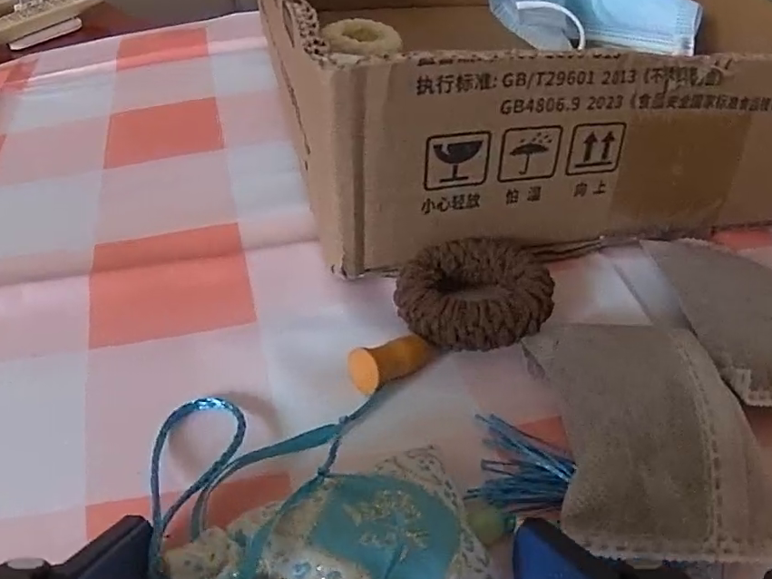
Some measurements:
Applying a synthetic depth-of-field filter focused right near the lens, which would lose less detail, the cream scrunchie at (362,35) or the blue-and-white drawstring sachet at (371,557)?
the blue-and-white drawstring sachet
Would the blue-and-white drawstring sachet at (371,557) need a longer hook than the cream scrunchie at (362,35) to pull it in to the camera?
no
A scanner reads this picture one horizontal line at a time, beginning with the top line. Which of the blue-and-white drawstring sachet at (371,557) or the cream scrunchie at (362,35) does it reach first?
the cream scrunchie
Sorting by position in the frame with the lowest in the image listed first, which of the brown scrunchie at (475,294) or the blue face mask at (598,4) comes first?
the brown scrunchie
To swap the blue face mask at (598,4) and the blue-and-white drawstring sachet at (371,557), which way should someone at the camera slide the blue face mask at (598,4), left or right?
left
